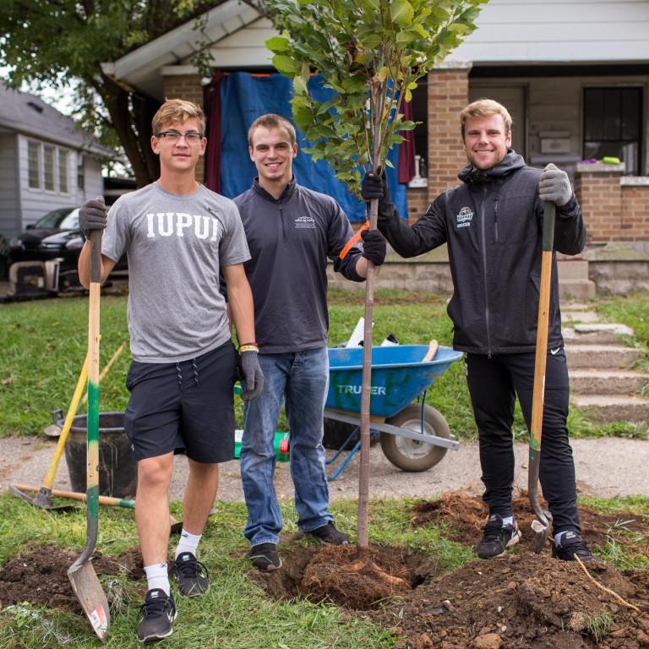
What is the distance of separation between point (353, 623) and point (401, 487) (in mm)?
2137

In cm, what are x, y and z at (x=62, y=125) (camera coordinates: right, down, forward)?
(-871, -661, 2567)

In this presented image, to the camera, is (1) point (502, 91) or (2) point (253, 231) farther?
(1) point (502, 91)

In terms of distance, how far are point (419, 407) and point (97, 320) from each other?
2.84 metres

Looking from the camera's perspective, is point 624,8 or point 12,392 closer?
point 12,392

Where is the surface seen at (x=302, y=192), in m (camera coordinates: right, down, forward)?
(-0.12, -0.69, 4.06)

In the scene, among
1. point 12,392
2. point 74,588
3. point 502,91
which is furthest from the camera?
point 502,91

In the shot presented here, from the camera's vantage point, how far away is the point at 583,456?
19.1 feet

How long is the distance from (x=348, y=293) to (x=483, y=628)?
25.6 feet

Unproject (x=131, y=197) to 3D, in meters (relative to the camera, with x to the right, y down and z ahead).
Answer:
(-0.84, -0.55, 3.35)

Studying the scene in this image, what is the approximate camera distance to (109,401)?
6.99 m

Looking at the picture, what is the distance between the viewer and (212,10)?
1036 centimetres

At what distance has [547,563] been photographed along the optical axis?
317 centimetres

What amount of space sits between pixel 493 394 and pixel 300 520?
4.02ft

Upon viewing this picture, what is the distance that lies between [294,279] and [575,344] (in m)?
4.69

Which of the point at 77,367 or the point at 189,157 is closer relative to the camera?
the point at 189,157

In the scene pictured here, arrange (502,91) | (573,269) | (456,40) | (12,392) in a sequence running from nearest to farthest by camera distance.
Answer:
1. (456,40)
2. (12,392)
3. (573,269)
4. (502,91)

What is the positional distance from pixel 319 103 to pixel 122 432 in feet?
7.82

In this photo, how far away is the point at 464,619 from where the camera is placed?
3.03 m

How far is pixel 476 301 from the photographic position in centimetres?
383

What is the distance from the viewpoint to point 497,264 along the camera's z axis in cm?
376

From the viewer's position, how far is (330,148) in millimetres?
3723

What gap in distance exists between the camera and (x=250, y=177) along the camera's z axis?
36.6 feet
